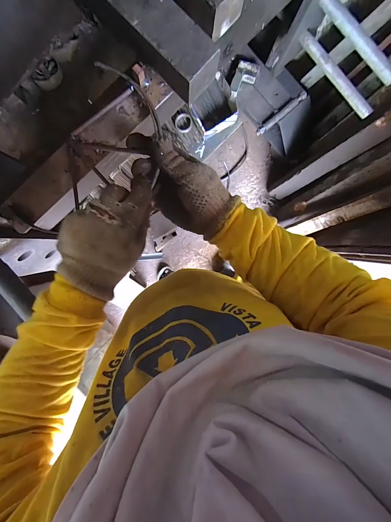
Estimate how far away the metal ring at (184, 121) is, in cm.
86.0
